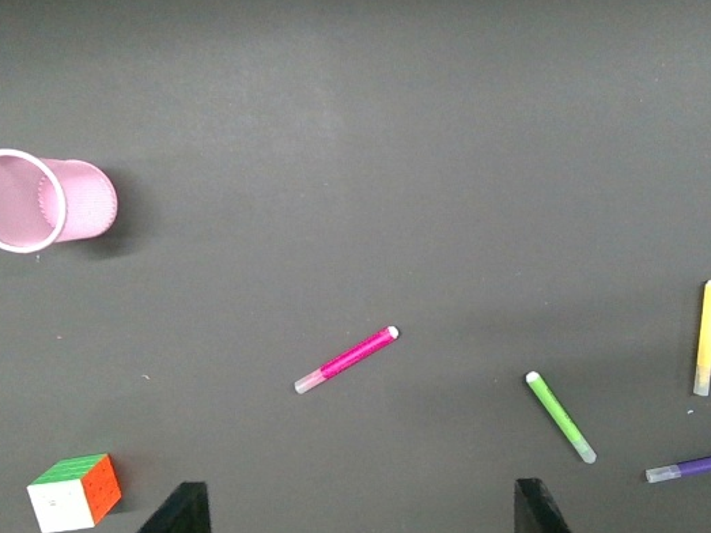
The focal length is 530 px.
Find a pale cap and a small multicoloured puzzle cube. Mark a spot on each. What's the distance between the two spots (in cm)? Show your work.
Pale cap: at (311, 381), depth ≈ 60.0 cm
Small multicoloured puzzle cube: at (75, 491), depth ≈ 57.6 cm
Gap in the image plane ≈ 28.4 cm
Depth gap = 60.0 - 57.6 = 2.4 cm
Straight-line distance = √(gap in the image plane² + depth gap²) = √(28.4² + 2.4²) = 28.5 cm
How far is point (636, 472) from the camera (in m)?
0.624
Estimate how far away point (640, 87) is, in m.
0.527
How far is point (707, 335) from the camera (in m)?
0.577
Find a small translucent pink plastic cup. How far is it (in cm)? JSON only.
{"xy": [37, 201], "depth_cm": 54.5}
